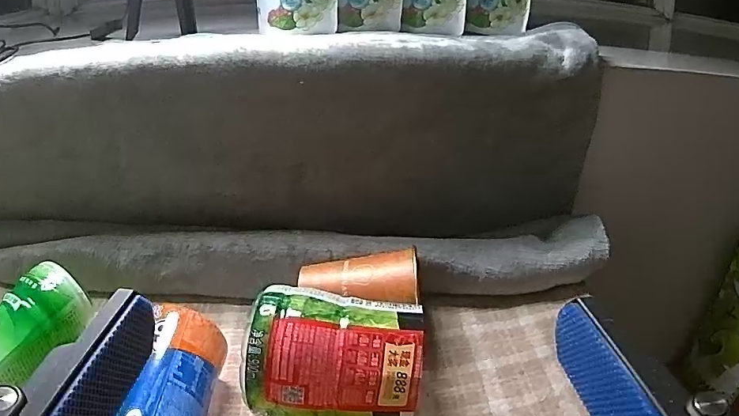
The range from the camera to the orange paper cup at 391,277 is 31.7cm.
